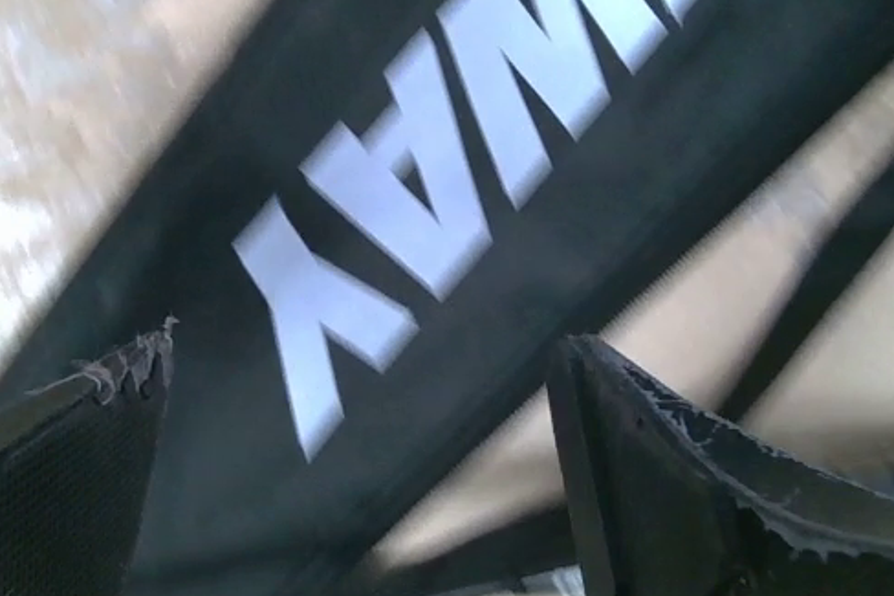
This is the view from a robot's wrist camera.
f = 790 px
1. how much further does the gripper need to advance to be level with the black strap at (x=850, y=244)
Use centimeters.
9.1cm
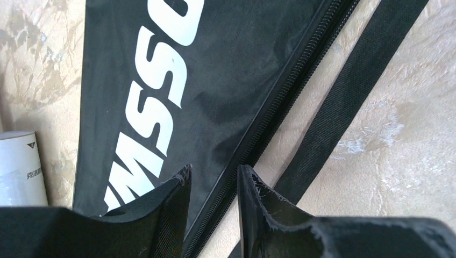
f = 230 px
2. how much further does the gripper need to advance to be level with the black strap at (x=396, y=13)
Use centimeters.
4.0cm
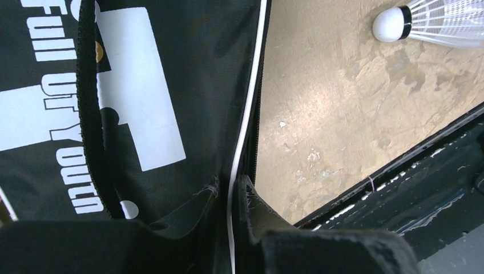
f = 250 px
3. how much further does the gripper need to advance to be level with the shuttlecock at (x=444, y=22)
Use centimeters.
11.0cm
